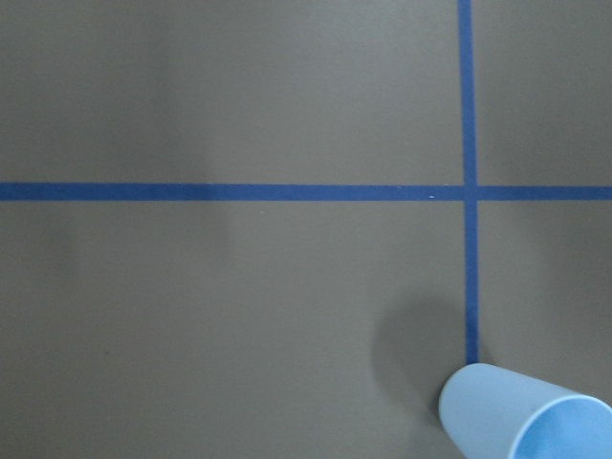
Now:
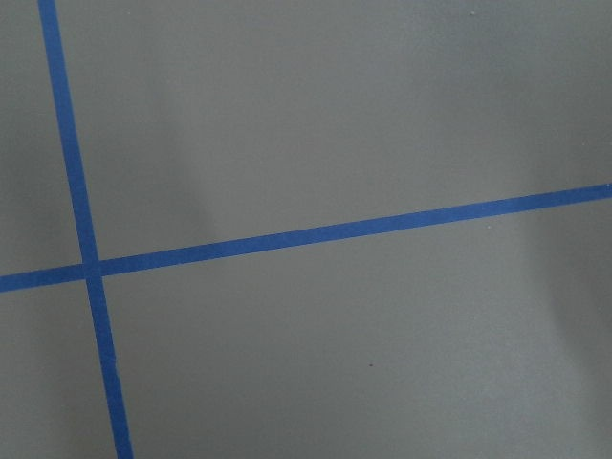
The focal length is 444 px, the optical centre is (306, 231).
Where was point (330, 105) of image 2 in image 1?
[93, 45]
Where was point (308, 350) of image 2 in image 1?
[28, 326]
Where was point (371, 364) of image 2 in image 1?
[106, 351]
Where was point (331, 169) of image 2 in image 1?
[85, 119]
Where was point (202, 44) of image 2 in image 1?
out of view
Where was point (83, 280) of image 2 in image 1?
out of view
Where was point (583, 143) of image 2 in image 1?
[381, 139]
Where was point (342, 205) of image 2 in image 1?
[94, 162]
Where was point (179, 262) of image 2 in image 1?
out of view
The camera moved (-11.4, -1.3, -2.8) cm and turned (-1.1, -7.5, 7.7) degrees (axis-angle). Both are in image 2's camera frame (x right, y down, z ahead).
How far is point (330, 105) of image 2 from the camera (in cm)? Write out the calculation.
Same point in image 1: (93, 45)
Lens distortion: small
Corrected for the turn = (93, 45) rotated by (1.1, 7.5, -7.7) degrees = (137, 71)
Parallax in x = 137 - 330 = -193 px
Pixels from centre = 137 - 306 = -169 px
Depth = (focal length * move right - pixels from centre * move ahead) / parallax = (444 * (-11.4) - (-169) * (-2.8)) / (-193) = (-5061.6 - 473.2) / (-193) = -5534.8 / (-193) = 28.7 cm
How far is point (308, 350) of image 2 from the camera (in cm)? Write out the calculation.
Same point in image 1: (28, 326)
Lens distortion: small
Corrected for the turn = (28, 326) rotated by (1.1, 7.5, -7.7) degrees = (117, 341)
Parallax in x = 117 - 308 = -191 px
Pixels from centre = 117 - 306 = -189 px
Depth = (focal length * move right - pixels from centre * move ahead) / parallax = (444 * (-11.4) - (-189) * (-2.8)) / (-191) = (-5061.6 - 529.2) / (-191) = -5590.8 / (-191) = 29.3 cm
